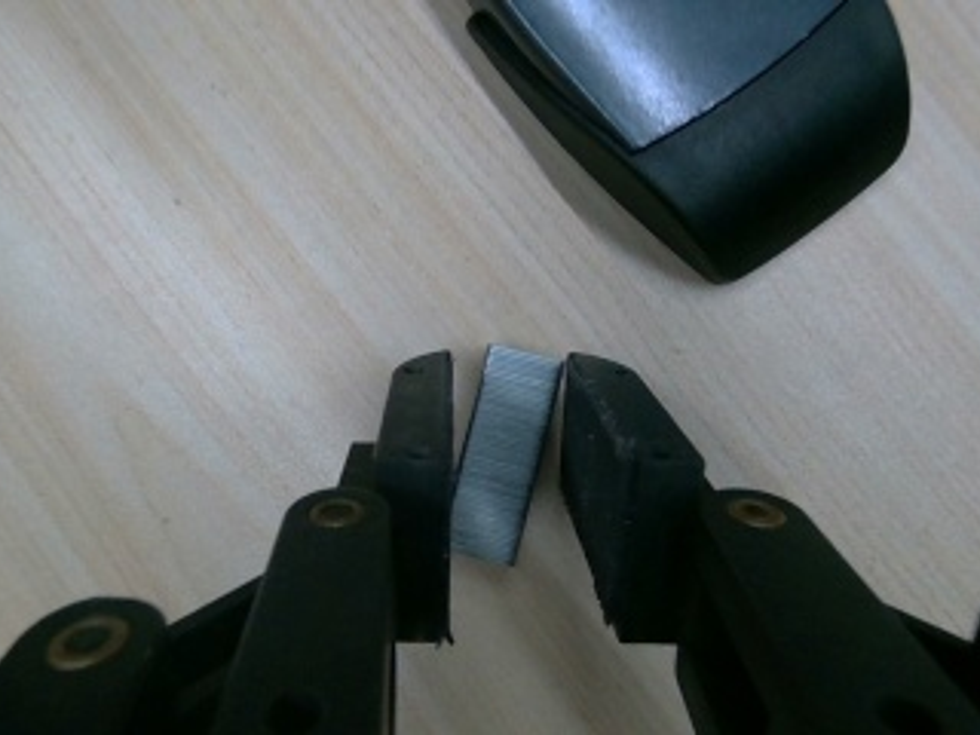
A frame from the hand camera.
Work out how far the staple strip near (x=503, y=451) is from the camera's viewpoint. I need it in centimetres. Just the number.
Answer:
9.4
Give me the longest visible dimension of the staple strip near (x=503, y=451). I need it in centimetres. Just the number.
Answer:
3.0
